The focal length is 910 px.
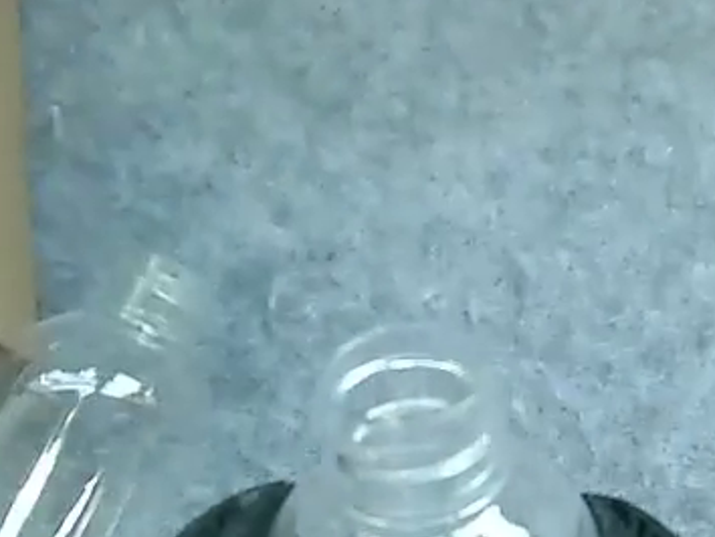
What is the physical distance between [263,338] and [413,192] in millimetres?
48

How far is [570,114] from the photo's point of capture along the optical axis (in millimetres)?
220

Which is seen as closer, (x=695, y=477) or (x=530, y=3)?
(x=695, y=477)

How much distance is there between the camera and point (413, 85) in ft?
0.719

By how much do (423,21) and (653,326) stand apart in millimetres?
91

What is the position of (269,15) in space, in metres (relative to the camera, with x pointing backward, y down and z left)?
(-0.221, -0.058, 0.020)

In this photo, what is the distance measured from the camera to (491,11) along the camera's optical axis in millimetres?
224

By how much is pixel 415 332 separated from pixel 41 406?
0.269 ft

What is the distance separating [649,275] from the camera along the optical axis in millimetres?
213

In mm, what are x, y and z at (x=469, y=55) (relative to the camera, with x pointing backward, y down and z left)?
(-221, -51, -27)

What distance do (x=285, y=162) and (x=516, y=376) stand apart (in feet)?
0.237

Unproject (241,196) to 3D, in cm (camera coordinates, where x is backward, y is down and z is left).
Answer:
(-21.2, -1.6, 2.6)

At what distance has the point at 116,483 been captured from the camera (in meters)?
0.199

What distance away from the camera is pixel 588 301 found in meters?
0.211

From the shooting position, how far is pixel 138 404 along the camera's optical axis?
0.203 metres

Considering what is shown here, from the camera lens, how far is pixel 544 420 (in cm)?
20.6

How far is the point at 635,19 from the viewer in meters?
0.225

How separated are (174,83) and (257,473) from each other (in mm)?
90

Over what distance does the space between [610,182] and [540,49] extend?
0.037 meters
